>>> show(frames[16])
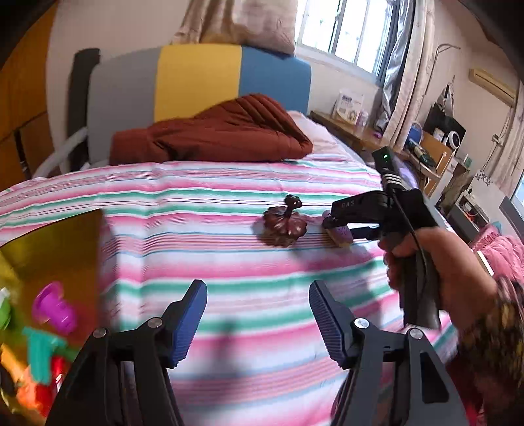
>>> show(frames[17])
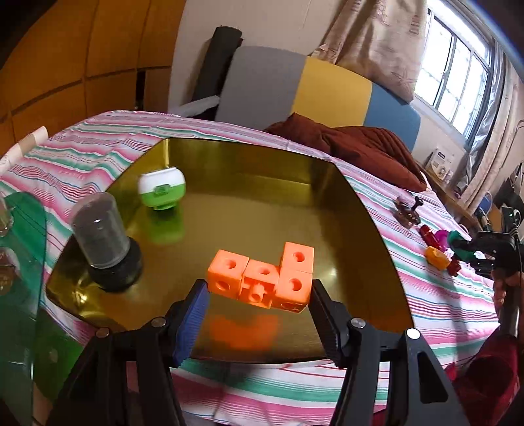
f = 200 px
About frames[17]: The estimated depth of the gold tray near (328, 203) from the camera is 0.293m.
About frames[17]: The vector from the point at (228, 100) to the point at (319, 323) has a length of 1.072m.
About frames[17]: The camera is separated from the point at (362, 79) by 0.721m.
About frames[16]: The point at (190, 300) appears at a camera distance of 0.093m.
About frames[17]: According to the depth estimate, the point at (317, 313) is 0.093m from the camera.
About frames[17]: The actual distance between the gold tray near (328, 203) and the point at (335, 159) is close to 0.243m.
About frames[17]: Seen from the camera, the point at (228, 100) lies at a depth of 0.876m.
